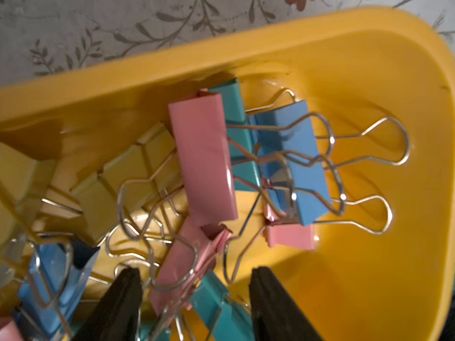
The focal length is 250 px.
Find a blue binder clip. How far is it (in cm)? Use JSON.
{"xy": [42, 322], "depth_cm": 10.6}
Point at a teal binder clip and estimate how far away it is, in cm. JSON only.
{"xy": [230, 88], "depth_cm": 10.6}
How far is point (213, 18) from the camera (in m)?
0.118
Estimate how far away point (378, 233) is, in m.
0.121
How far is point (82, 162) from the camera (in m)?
0.113
